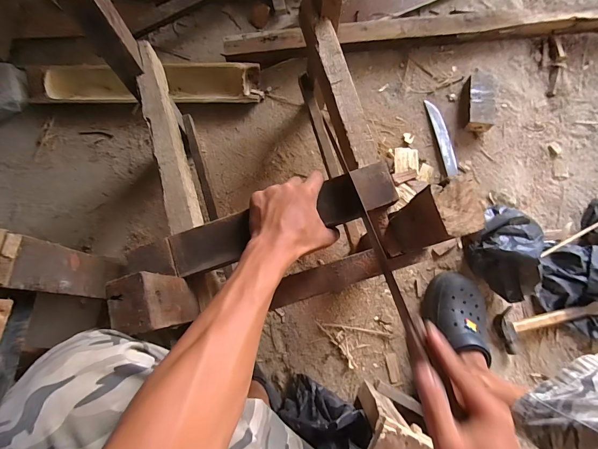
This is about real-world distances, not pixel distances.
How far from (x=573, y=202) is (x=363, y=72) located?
604 millimetres

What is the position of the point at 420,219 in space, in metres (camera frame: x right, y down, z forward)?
(0.134, -0.006, 0.351)

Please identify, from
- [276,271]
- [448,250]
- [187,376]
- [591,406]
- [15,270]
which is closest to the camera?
[187,376]

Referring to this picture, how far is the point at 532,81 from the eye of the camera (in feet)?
2.694

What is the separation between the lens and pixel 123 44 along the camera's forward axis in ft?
1.488

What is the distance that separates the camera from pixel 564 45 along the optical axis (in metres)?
0.826

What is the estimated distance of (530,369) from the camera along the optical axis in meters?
0.692

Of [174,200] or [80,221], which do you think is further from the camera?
[80,221]

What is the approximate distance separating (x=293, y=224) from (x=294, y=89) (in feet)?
1.804

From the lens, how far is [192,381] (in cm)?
22.1

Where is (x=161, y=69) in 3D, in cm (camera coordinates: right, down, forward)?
(-23.5, -26.6, 54.4)

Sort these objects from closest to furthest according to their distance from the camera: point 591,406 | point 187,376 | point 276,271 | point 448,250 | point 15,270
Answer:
point 187,376
point 276,271
point 15,270
point 591,406
point 448,250

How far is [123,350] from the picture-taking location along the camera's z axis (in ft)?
0.835

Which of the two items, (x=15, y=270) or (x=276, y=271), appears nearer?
(x=276, y=271)

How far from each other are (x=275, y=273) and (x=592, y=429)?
17.30 inches

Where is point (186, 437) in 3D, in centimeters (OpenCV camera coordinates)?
(-7.1, 13.3, 19.9)

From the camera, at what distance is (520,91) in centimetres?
80.9

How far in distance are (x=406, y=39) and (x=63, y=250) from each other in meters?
0.874

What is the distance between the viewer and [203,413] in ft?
0.701

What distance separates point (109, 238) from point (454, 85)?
36.05 inches

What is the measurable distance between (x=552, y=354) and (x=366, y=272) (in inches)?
22.94

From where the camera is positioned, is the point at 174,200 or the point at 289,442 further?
the point at 174,200

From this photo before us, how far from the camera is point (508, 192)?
74.8 cm
